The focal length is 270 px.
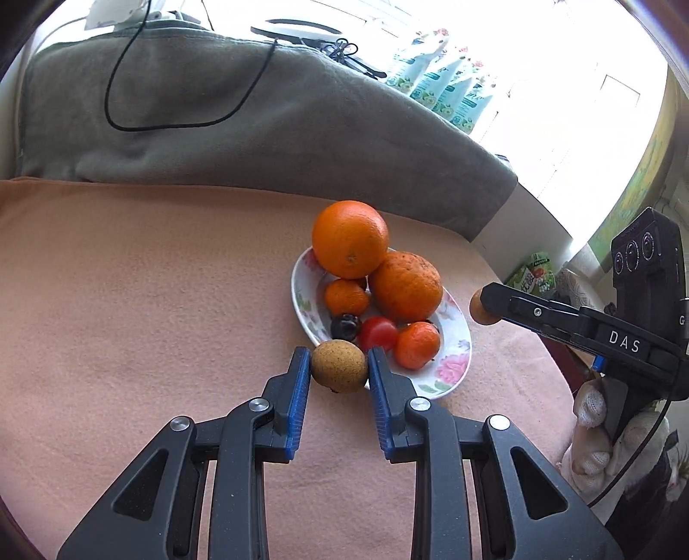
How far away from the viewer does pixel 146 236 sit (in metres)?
0.199

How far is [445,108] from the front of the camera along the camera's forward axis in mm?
449

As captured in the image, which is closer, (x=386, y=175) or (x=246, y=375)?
(x=246, y=375)

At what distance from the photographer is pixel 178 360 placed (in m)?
0.148

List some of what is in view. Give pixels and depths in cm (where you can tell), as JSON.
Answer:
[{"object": "small brown speckled fruit", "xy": [339, 365], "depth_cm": 11.0}, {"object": "red tomato", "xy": [379, 334], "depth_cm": 19.8}, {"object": "peach-coloured cloth", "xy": [129, 302], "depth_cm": 15.5}, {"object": "black cable", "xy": [106, 103]}, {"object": "flowered plate", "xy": [457, 345], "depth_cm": 23.0}, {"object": "small mandarin", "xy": [347, 297], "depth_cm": 20.8}]

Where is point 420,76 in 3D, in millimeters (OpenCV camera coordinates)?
(157, -404, 375)

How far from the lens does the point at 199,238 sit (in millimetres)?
227

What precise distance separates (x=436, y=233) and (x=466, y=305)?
0.528ft

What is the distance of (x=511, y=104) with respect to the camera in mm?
985

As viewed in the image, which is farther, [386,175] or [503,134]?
[503,134]

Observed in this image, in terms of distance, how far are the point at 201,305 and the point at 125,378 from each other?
0.083m

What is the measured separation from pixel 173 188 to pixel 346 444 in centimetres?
31.2

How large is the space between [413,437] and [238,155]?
0.280m

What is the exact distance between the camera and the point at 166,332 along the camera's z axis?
0.512 feet

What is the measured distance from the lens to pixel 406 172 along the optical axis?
344 millimetres

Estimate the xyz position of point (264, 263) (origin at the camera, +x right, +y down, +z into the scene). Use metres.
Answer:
(-0.070, -0.021, 0.240)

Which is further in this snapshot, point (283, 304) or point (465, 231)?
point (465, 231)

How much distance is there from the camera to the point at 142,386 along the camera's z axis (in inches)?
4.87
